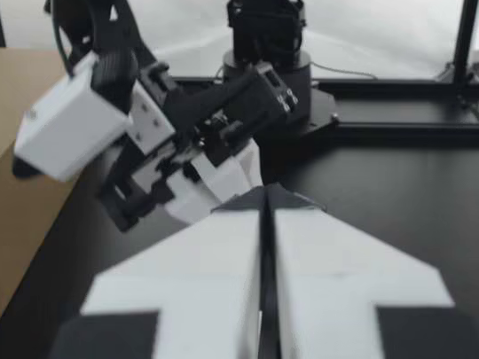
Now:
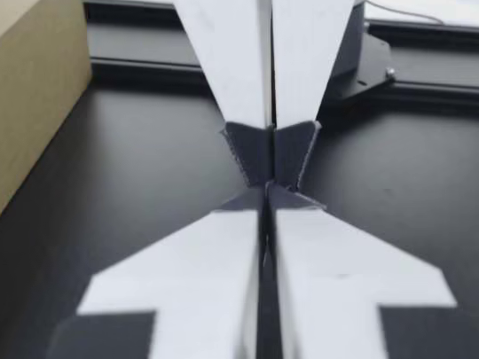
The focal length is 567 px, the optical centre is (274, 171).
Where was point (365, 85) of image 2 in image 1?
[316, 126]
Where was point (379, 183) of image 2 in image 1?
[330, 195]
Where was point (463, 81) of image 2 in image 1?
[393, 120]
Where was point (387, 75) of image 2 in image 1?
[332, 118]
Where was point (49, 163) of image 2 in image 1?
[78, 199]
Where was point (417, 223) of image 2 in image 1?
[358, 219]
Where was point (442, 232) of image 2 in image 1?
[377, 224]
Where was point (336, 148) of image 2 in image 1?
[296, 174]
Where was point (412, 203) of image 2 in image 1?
[355, 206]
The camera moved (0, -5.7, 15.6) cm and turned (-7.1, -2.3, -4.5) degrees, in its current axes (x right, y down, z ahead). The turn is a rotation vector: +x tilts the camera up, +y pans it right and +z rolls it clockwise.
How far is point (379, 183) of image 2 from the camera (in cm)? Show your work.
Match in image 1: (330, 195)
Lens distortion: small
With the camera's turn undone = (330, 195) rotated by (7.1, 2.3, 4.5) degrees = (354, 130)
Disparity in y = 130 − 183 = -53 px
Pixels from centre = 130 − 171 = -41 px
Depth = (focal length × move down − pixels from centre × move ahead) / disparity = (567 × (-5.7) − (-41) × 15.6) / (-53) = (-3231.9 − (-639.6)) / (-53) = -2592.3 / (-53) = 48.9 cm
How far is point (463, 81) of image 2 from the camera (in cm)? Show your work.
Match in image 1: (393, 120)
Lens distortion: small
With the camera's turn undone = (393, 120) rotated by (7.1, 2.3, 4.5) degrees = (426, 58)
Disparity in x = 426 − 463 = -37 px
Pixels from centre = 426 − 274 = 152 px
Depth = (focal length × move right − pixels from centre × move ahead) / disparity = (567 × 0 − 152 × 15.6) / (-37) = (0 − 2371.2) / (-37) = -2371.2 / (-37) = 64.1 cm
